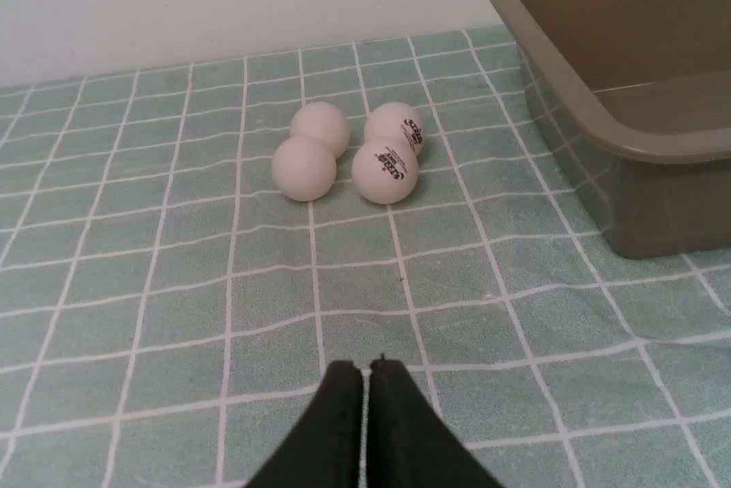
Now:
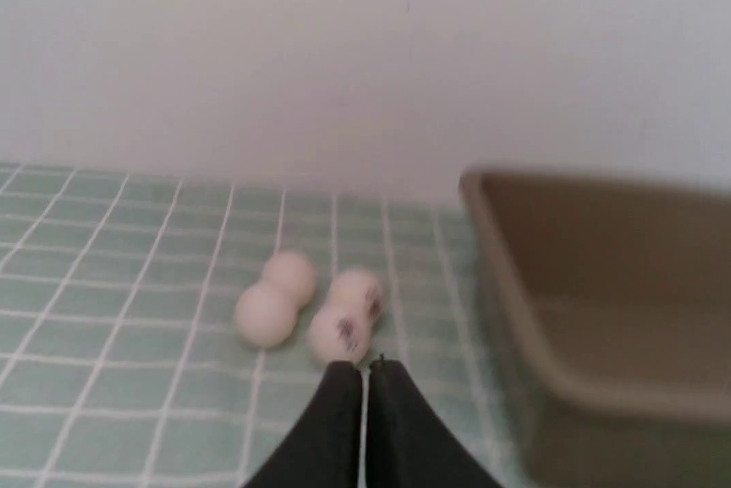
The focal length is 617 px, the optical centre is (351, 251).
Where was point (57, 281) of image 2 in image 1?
[95, 184]
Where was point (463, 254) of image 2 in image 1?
[500, 65]
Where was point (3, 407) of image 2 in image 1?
[79, 304]
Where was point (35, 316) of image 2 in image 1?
[84, 220]
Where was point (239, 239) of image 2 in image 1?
[263, 105]
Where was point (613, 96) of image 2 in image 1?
out of view
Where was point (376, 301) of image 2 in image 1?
[417, 130]
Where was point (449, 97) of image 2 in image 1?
out of view
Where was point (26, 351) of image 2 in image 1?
[84, 252]
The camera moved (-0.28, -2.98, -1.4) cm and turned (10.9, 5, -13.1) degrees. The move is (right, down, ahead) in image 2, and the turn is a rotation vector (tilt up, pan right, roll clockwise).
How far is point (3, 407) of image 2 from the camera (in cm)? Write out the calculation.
Match in image 1: (79, 304)
Lens distortion: small
With the camera's turn undone = (79, 304) rotated by (-10.9, -5, 13.1) degrees = (-15, 355)
Shift in y = 355 - 407 = -52 px
Pixels from centre = 355 - 251 = 104 px
Depth = (focal length * move down - pixels from centre * move ahead) / shift = (617 * (-2.98) - 104 * (-1.4)) / (-52) = (-1838.66 - (-145.6)) / (-52) = -1693.06 / (-52) = 32.6 cm
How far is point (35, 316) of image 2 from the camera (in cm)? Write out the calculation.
Match in image 1: (84, 220)
Lens distortion: small
With the camera's turn undone = (84, 220) rotated by (-10.9, -5, 13.1) degrees = (19, 269)
Shift in y = 269 - 316 = -47 px
Pixels from centre = 269 - 251 = 18 px
Depth = (focal length * move down - pixels from centre * move ahead) / shift = (617 * (-2.98) - 18 * (-1.4)) / (-47) = (-1838.66 - (-25.2)) / (-47) = -1813.46 / (-47) = 38.6 cm
